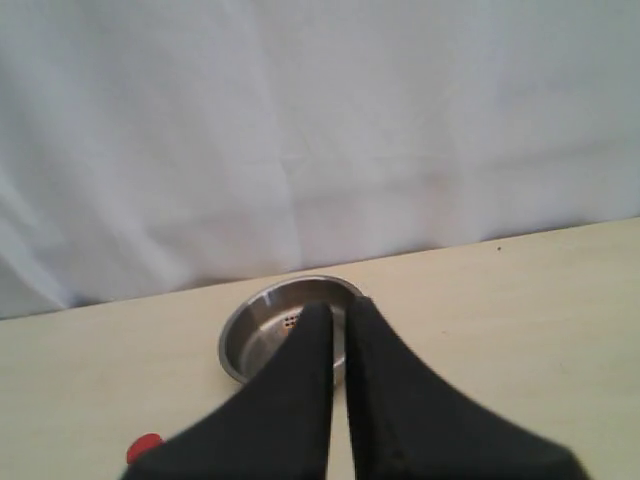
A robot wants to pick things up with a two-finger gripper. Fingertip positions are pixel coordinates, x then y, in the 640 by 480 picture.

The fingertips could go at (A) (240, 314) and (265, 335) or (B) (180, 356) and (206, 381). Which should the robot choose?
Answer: A

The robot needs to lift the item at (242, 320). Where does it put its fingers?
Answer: [[208, 379], [261, 343]]

